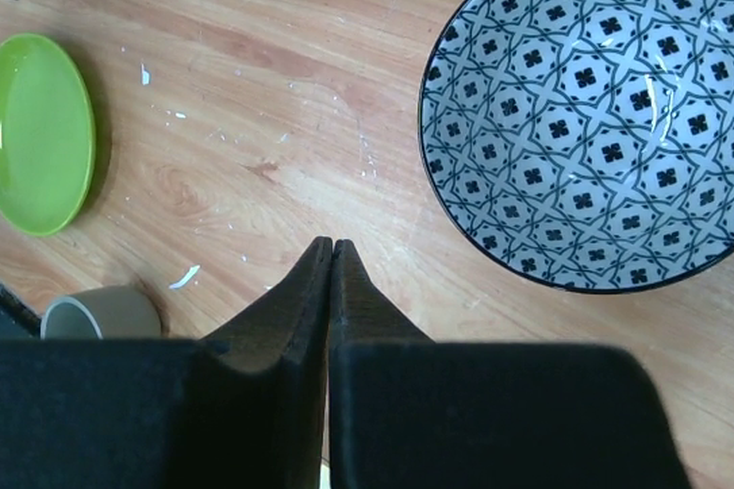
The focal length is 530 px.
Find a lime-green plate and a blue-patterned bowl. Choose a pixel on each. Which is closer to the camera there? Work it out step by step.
Lime-green plate: pixel (33, 108), depth ≈ 40.3 cm
Blue-patterned bowl: pixel (607, 95), depth ≈ 20.9 cm
Depths: 20.9 < 40.3
Closer to the camera: blue-patterned bowl
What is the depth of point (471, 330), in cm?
25.6
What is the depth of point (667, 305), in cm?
21.4
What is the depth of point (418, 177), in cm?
26.3
